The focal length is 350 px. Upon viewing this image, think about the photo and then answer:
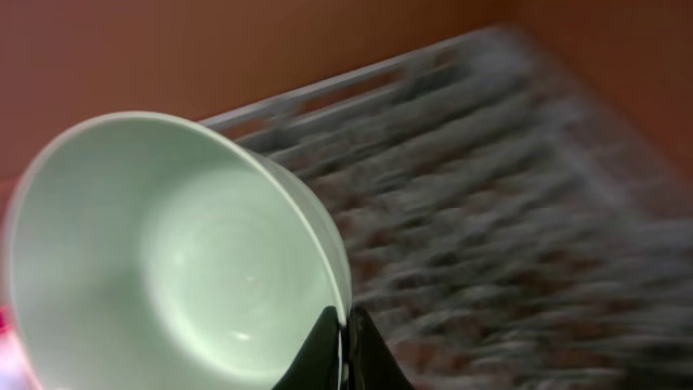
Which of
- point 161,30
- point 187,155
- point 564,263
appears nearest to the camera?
point 187,155

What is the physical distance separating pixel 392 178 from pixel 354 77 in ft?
0.500

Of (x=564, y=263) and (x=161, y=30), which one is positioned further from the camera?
(x=564, y=263)

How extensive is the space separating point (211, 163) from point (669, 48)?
21.59 inches

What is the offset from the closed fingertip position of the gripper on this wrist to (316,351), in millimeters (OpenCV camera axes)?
(-5, -5, -28)

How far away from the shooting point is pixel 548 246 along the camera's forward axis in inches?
15.90

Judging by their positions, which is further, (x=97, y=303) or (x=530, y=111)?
(x=530, y=111)

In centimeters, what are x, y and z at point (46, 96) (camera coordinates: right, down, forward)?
(-30.1, -9.9, 35.2)

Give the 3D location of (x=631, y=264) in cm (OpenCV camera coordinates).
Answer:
(32.9, 8.1, 39.6)

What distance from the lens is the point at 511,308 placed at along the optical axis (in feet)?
1.214

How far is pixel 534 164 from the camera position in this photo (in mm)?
449

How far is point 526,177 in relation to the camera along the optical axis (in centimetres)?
44.1

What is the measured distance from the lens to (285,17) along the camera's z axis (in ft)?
1.312

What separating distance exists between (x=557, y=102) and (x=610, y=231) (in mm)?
187

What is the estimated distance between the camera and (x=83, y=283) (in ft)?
0.419

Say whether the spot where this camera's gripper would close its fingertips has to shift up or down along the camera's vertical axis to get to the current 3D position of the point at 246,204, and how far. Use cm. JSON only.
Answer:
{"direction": "up", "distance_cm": 3.1}

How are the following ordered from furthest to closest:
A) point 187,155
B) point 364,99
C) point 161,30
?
point 364,99
point 161,30
point 187,155

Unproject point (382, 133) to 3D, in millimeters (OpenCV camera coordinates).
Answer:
(51, -78, 455)

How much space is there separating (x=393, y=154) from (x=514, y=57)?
0.243m

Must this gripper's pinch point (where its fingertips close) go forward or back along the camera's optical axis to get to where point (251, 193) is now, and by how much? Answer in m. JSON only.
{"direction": "forward", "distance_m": 0.038}

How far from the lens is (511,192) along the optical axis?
43.2cm

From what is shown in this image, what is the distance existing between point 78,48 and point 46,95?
6.7cm

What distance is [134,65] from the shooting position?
36.7 centimetres

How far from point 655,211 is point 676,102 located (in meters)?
0.139

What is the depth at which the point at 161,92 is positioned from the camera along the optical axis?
408 millimetres

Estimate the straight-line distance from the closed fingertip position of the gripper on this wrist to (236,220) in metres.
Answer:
0.063

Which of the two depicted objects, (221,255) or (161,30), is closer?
(221,255)
